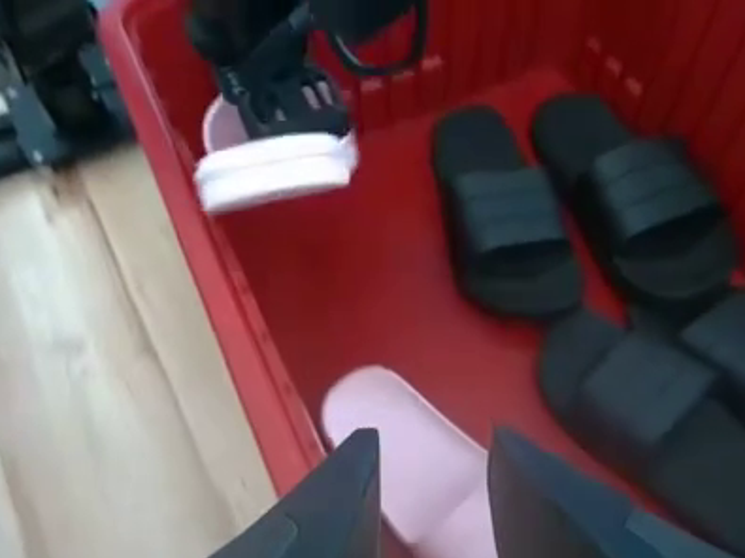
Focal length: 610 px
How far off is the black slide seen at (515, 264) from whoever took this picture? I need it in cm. The black slide seen at (515, 264) sits about 49.9 centimetres away.
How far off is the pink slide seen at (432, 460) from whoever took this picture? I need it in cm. The pink slide seen at (432, 460) sits about 43.2 centimetres away.
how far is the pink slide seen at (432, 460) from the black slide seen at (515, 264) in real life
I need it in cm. Somewhere around 17.7 centimetres.
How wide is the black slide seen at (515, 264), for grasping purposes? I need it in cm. Best guess: 9.3 centimetres.
